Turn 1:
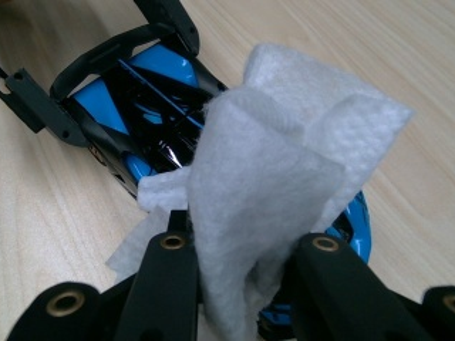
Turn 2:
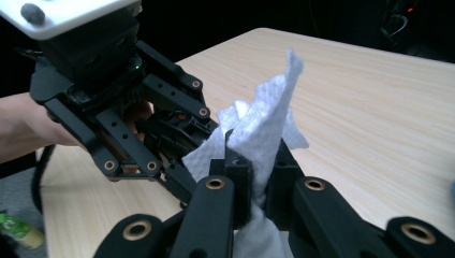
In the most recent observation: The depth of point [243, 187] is seventy-seven millimetres.
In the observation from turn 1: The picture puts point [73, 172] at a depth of one hundred forty-two millimetres.
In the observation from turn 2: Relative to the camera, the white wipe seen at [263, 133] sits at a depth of seventy-nine millimetres.
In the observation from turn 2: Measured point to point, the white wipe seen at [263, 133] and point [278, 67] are four hundred eighteen millimetres apart.
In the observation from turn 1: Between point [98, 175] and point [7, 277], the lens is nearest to point [7, 277].
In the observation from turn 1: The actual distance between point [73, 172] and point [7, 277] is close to fifty-two millimetres.
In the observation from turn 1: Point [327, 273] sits sixty-three millimetres from the camera.
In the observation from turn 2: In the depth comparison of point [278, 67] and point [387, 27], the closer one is point [278, 67].
